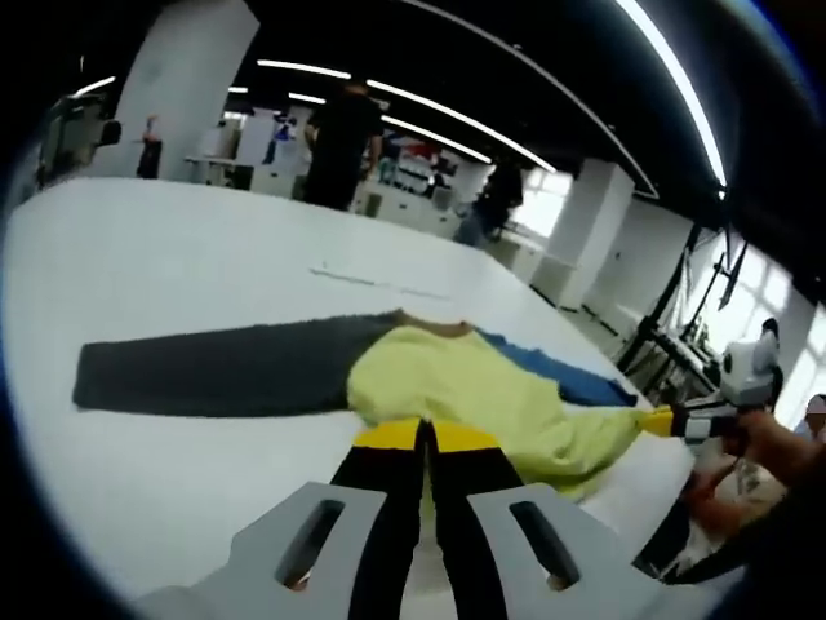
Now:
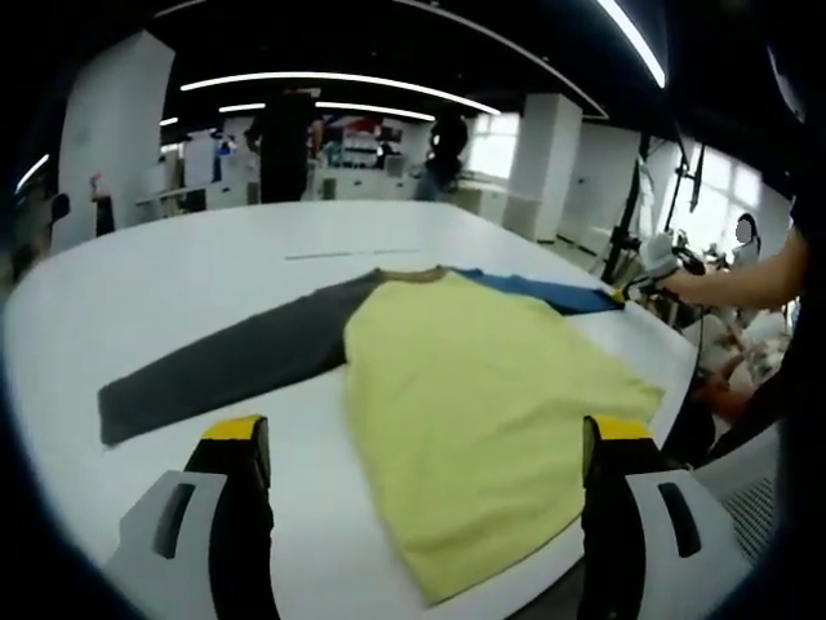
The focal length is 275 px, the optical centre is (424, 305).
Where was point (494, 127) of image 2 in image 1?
[547, 183]
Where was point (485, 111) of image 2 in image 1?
[541, 166]
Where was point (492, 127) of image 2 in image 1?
[544, 183]
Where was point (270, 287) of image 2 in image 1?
[286, 298]
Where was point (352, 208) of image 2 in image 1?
[392, 233]
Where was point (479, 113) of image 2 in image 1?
[535, 166]
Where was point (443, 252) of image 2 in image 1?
[469, 306]
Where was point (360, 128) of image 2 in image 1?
[418, 152]
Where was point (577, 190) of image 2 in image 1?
[612, 264]
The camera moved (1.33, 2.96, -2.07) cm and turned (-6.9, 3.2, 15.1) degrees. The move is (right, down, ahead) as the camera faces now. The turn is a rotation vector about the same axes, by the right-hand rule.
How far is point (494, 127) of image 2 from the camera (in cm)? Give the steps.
Same point in image 1: (547, 183)
Lens distortion: too large to triangulate
Depth ~ 474.7 cm
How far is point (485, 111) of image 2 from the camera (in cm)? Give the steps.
Same point in image 1: (541, 166)
Lens distortion: too large to triangulate
Depth ~ 478.7 cm
